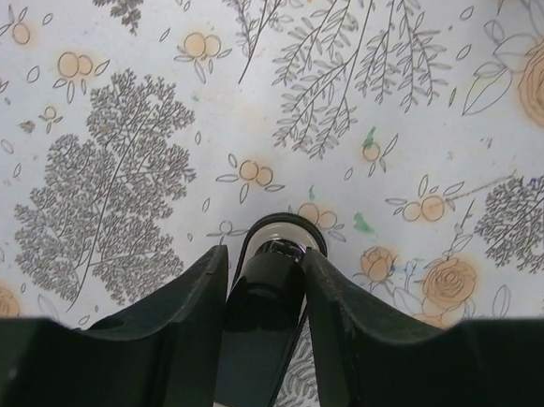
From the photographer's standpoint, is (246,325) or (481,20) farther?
(481,20)

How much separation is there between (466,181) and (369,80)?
67mm

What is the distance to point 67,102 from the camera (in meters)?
0.17

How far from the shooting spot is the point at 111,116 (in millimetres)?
173

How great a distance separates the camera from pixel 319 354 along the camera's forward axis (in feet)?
0.34

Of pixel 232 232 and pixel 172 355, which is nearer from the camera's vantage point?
pixel 172 355

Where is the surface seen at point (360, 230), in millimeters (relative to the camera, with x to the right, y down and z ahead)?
(44, 14, 183)

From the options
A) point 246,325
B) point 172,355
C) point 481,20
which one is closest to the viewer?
point 172,355

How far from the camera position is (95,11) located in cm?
16.2

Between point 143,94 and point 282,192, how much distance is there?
7.9 cm

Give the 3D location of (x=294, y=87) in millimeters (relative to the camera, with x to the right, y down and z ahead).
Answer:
(10, -52, 167)

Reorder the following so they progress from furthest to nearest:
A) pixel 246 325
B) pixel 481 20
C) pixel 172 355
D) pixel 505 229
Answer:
pixel 505 229 → pixel 481 20 → pixel 246 325 → pixel 172 355

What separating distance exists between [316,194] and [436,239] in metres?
0.07

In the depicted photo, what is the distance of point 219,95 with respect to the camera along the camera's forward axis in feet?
0.55

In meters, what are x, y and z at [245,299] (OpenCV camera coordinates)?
(-0.009, 0.035, 0.131)

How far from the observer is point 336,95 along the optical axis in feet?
0.55

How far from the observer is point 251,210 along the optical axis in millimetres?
183

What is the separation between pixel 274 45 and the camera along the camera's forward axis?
162mm

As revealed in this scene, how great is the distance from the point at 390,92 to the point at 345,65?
0.078 ft

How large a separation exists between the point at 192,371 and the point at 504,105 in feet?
0.56

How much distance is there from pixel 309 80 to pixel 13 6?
135 mm

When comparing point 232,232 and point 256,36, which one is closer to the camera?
point 256,36

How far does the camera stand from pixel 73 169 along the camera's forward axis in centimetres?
18.1
